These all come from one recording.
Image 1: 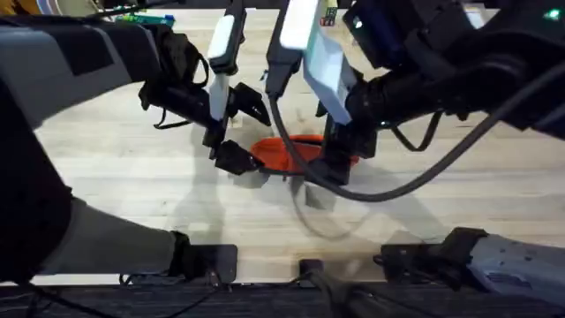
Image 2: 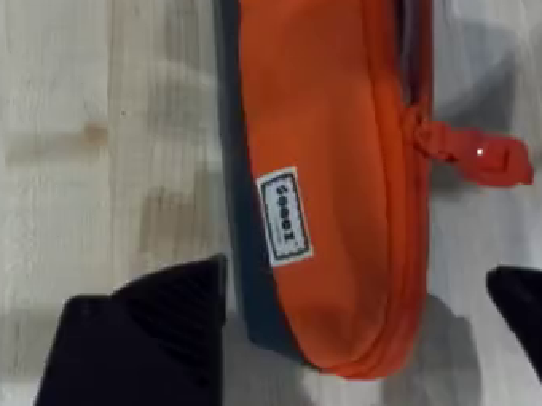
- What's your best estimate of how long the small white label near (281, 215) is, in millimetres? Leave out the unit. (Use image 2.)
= 36
